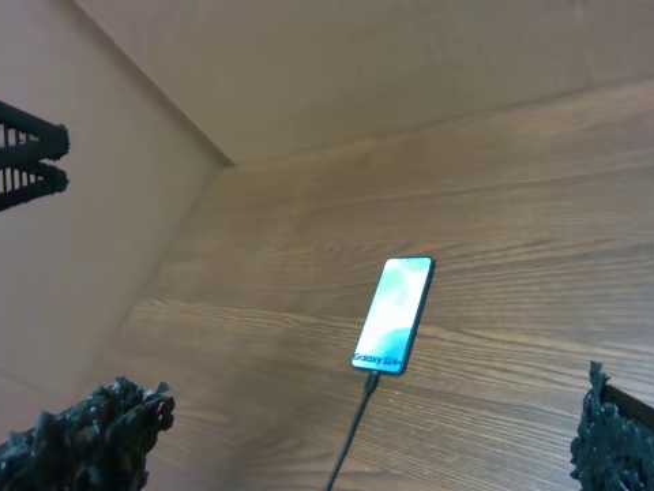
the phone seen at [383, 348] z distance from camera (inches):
21
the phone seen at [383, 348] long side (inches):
6
